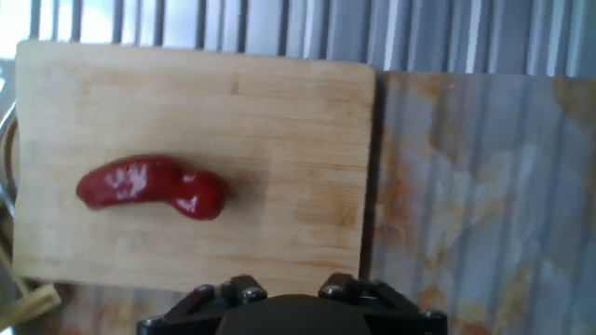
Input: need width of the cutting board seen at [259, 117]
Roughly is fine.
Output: Probably around 230 mm.
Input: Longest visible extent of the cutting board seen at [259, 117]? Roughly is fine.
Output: I'd say 329 mm.
